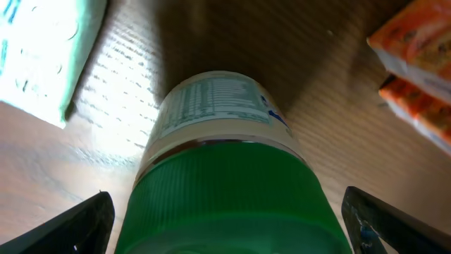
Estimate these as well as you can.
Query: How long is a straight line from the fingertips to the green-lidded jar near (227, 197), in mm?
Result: 46 millimetres.
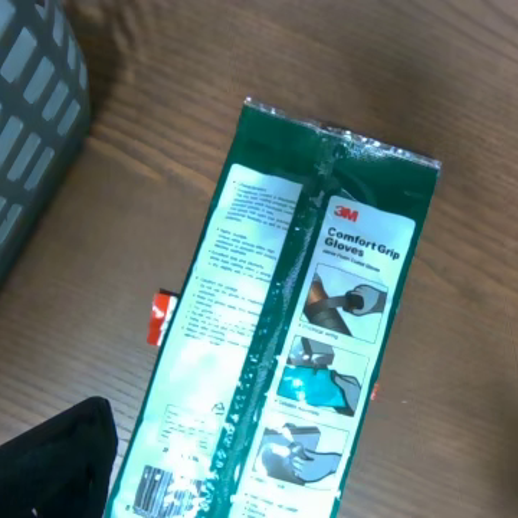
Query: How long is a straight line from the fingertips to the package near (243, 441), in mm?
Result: 210 millimetres.
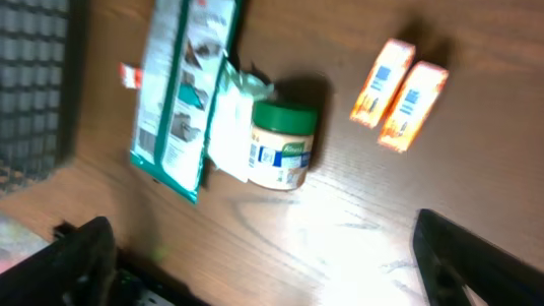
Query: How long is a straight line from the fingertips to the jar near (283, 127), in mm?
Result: 225 millimetres.
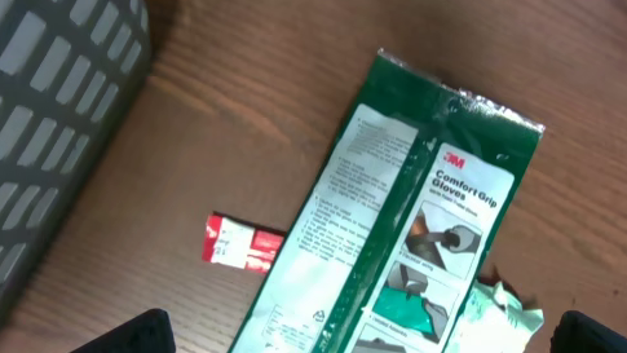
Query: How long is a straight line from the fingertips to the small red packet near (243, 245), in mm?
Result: 230 millimetres.
